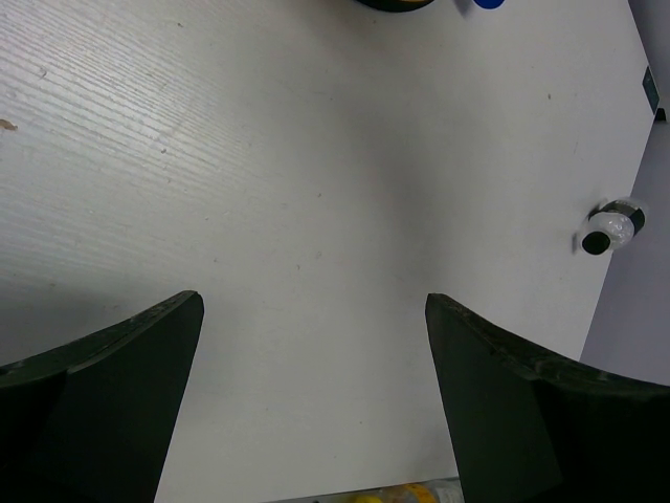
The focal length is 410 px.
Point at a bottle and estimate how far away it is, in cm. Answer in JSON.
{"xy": [618, 222], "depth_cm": 58.9}
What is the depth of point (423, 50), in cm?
34.3
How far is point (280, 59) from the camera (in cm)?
26.4
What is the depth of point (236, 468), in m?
0.303
